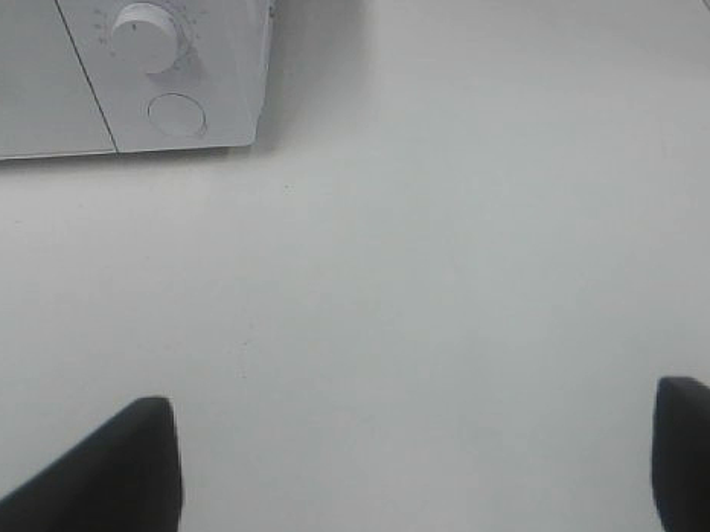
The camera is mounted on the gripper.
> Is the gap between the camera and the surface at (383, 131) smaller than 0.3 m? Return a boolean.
false
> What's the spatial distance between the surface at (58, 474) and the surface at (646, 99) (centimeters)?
54.4 cm
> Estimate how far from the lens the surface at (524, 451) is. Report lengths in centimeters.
38.0 cm
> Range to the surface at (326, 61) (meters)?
0.608 m
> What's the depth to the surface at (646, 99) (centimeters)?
55.3 cm
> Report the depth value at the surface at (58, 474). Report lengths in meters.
0.095 m
